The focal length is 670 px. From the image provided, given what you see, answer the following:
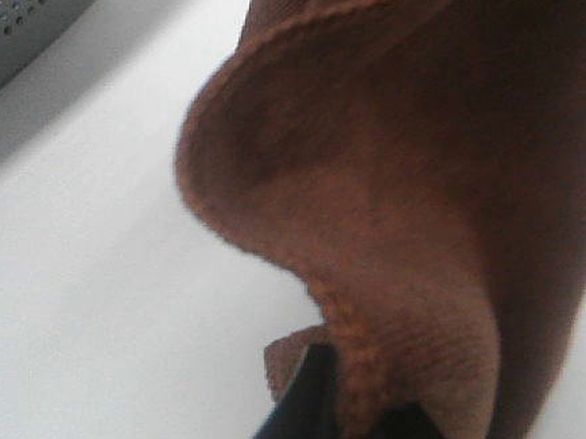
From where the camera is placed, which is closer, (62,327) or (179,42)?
(62,327)

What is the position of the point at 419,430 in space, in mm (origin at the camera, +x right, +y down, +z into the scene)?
(16, 27, 86)

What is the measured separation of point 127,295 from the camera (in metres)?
0.324

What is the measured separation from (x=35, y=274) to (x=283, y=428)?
27.2cm

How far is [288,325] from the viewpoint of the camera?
31.8cm

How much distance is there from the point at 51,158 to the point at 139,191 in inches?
2.08

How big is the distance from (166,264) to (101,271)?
3.0 cm

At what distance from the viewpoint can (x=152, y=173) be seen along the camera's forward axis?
0.364 metres

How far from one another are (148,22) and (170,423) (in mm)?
257

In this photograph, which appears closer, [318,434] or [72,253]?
[318,434]

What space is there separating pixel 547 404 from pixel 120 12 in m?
0.339

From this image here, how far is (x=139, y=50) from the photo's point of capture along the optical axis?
16.49 inches

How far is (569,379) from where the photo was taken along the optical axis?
308 millimetres

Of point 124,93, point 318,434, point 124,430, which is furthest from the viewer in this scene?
point 124,93

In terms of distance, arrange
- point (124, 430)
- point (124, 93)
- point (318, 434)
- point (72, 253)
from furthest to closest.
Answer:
point (124, 93)
point (72, 253)
point (124, 430)
point (318, 434)

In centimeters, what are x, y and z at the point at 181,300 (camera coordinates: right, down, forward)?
(-5.2, 3.8, 32.3)

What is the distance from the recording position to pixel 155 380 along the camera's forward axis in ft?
0.988

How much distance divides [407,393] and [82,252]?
0.887ft

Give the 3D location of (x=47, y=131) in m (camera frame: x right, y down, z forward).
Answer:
(-0.133, -0.048, 0.381)

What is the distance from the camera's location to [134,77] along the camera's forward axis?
15.96 inches

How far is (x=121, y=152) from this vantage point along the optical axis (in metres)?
0.373

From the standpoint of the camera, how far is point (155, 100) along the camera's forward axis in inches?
15.56

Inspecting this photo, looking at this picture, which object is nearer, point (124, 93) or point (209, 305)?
point (209, 305)
